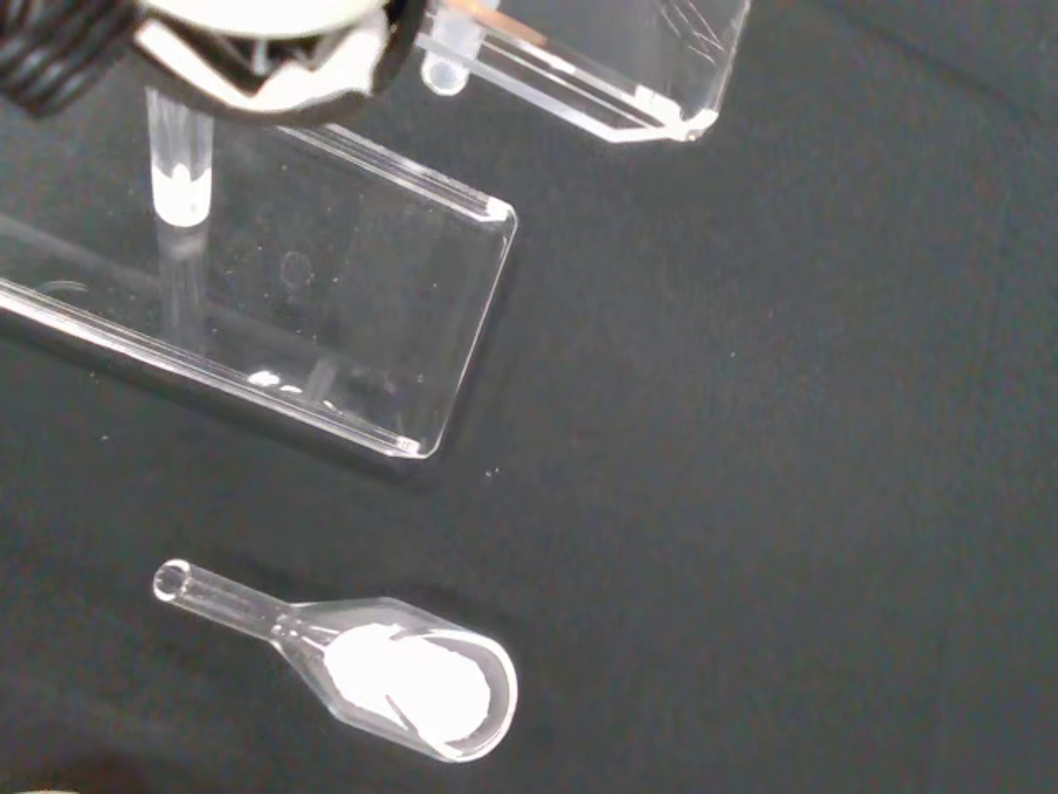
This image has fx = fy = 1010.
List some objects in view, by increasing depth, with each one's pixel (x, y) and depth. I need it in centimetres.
- clear plastic tray: [614, 70]; 15.5 cm
- clear test tube: [181, 138]; 27.2 cm
- clear glass scoop: [404, 674]; 29.0 cm
- white powder: [442, 692]; 29.3 cm
- clear plastic tray: [334, 282]; 32.7 cm

